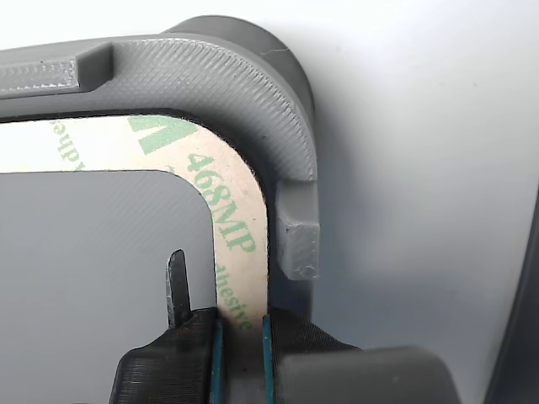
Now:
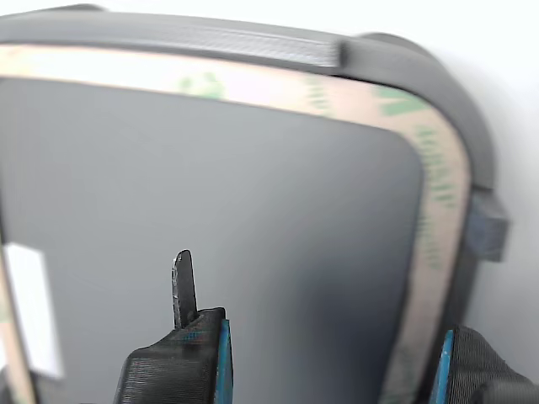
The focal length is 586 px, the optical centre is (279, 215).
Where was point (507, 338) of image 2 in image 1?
[407, 327]
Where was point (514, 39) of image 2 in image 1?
out of view
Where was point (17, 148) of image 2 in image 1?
out of view
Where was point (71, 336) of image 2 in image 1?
out of view
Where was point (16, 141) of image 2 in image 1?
out of view
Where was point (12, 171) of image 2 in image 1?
out of view
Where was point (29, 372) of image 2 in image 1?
out of view
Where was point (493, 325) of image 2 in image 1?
[386, 316]
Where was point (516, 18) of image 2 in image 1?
out of view
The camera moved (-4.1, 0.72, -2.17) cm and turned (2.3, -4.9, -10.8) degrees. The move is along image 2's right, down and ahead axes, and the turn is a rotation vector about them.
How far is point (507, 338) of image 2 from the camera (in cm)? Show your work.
Same point in image 1: (407, 327)
Lens distortion: too large to triangulate
Estimated depth ≈ 22.1 cm
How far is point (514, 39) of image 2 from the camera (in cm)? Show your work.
Same point in image 1: out of view, so can't triangulate
Estimated depth ≈ 17.5 cm
